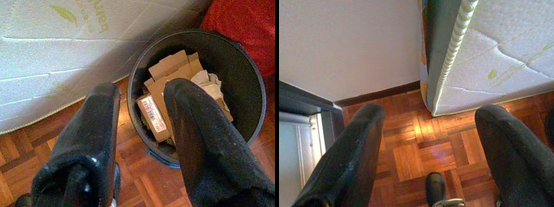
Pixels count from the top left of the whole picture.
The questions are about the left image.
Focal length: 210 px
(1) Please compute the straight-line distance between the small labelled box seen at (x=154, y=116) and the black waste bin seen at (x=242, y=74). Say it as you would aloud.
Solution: Twenty-two centimetres.
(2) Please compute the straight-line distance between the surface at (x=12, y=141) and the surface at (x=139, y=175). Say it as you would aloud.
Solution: Forty-two centimetres.
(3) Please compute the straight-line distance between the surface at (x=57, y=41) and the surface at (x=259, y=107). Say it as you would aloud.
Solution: Forty centimetres.
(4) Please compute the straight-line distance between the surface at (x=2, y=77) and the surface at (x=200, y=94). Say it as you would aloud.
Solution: Thirty-four centimetres.
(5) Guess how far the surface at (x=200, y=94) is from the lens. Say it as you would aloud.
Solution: Seven centimetres.
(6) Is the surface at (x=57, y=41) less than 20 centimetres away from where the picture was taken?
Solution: No.
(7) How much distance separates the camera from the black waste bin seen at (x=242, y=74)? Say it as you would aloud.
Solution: Forty-five centimetres.
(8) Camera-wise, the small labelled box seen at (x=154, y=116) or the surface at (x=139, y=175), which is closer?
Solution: The small labelled box seen at (x=154, y=116).
